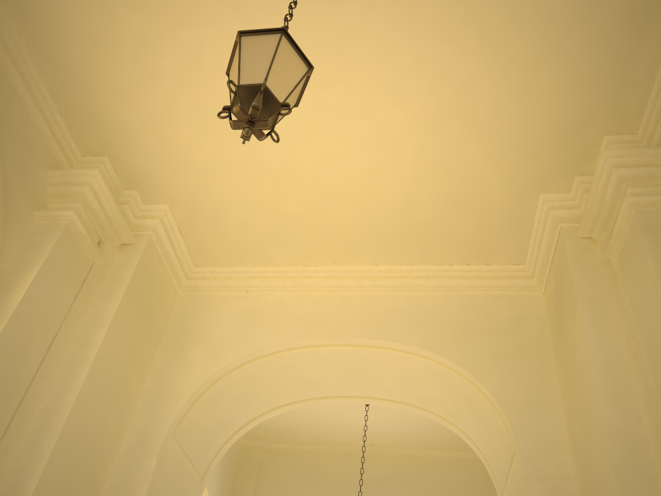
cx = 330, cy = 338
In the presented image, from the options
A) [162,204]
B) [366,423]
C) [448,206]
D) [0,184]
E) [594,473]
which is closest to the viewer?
[594,473]

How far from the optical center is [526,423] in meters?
5.54

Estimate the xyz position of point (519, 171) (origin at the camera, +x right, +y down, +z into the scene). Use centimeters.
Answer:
(188, -166, 563)

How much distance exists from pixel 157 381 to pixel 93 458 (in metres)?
1.23

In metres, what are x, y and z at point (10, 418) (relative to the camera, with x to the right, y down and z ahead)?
(-2.70, 0.67, 4.77)

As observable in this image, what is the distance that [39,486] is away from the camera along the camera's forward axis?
4639 mm

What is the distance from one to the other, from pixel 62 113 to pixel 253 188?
2.01m

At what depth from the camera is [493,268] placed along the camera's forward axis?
6623 millimetres

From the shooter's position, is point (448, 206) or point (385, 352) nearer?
point (448, 206)

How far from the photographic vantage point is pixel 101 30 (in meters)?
4.99

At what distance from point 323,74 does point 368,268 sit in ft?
7.87

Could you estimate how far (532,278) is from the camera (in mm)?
6579

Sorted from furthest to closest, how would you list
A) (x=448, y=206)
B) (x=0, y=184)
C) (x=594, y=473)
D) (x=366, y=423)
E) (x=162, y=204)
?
(x=366, y=423), (x=162, y=204), (x=448, y=206), (x=0, y=184), (x=594, y=473)

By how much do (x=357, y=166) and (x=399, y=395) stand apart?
2908 mm

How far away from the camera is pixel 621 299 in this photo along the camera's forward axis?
4867 millimetres

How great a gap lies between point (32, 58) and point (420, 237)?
4236 millimetres

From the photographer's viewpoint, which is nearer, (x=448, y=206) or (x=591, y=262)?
(x=591, y=262)

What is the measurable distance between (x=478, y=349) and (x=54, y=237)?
445cm

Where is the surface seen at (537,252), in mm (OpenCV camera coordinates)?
(2298, -948, 6280)

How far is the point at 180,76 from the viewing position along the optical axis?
525 centimetres

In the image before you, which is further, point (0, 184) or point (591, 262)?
point (591, 262)

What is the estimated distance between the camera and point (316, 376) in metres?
7.10

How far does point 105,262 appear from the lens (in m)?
6.11
